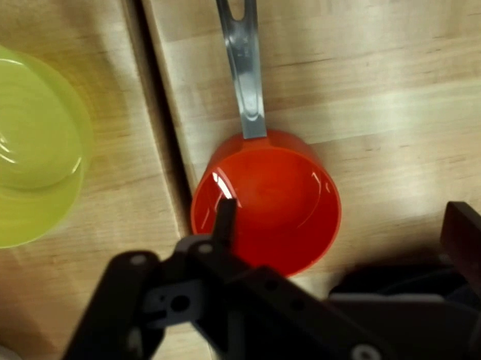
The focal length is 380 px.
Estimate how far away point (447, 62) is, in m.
0.240
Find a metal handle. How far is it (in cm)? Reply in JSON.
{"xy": [239, 30], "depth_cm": 19.0}
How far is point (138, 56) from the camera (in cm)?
23.1
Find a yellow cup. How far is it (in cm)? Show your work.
Position in the image: (18, 136)
Endpoints: (18, 53), (18, 244)
Size in the image = 244 - 53 = 191 px
True size ≈ 11.1 cm
Distance = focal length × true size / size in the image = 380 × 11.1 / 191 = 22.1 cm
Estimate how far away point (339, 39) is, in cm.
23.1
